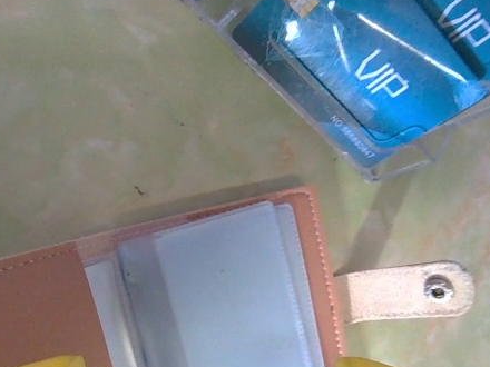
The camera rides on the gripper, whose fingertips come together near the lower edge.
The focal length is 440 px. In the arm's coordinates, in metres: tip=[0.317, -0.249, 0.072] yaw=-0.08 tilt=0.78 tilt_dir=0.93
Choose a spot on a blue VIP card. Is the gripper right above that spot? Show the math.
Blue VIP card: at (343, 31)
Spot straight below the gripper: (129, 322)
Error right in the image ≈ 0.068 m
Error up in the image ≈ 0.106 m
Image right, in the arm's axes = (cos(yaw), sin(yaw)) = (cos(-0.08), sin(-0.08)) = (0.997, -0.080)
Image up, in the arm's axes = (-sin(yaw), cos(yaw)) = (0.080, 0.997)
Move = error right × image right + error up × image up = 0.068 × (0.997, -0.080) + 0.106 × (0.080, 0.997) = (0.076, 0.100) m
Goal = tip + move = (0.317, -0.249) + (0.076, 0.100) = (0.393, -0.149) m
Distance to move = √(0.076² + 0.100²) = 0.126 m
Lined up (within 0.02 m)? 0.126 ≥ 0.02, so no
